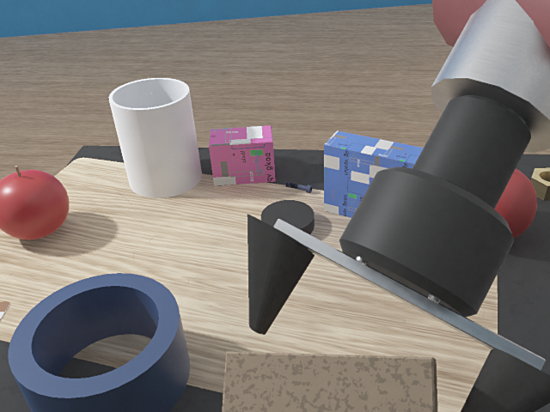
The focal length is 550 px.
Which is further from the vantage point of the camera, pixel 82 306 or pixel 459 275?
pixel 82 306

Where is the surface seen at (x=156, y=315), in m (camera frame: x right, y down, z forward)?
(-0.079, 0.073, 0.373)

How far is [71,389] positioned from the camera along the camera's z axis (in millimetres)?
312

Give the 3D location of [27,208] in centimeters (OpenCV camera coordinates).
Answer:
(-20.6, 0.2, 47.2)

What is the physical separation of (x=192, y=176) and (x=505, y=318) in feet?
1.051

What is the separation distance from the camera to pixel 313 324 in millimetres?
405

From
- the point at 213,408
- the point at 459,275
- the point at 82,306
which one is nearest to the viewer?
the point at 459,275

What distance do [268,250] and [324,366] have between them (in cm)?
5.9

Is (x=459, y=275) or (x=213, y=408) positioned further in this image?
(x=213, y=408)

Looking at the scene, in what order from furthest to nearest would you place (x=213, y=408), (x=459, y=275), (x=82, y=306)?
1. (x=82, y=306)
2. (x=213, y=408)
3. (x=459, y=275)

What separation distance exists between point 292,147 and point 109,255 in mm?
1515

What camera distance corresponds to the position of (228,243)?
1.602 ft

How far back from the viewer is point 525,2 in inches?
9.20

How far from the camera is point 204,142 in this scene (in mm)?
2026

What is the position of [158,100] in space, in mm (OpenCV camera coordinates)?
(-119, -108, 571)

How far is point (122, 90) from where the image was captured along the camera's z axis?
1.790ft

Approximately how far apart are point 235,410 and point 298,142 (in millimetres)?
1801

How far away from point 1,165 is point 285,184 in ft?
5.585

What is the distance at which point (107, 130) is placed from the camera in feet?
7.031

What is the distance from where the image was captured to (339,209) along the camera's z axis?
51.0cm

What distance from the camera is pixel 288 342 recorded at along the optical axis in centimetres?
39.2

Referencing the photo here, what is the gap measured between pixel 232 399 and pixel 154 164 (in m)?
0.344
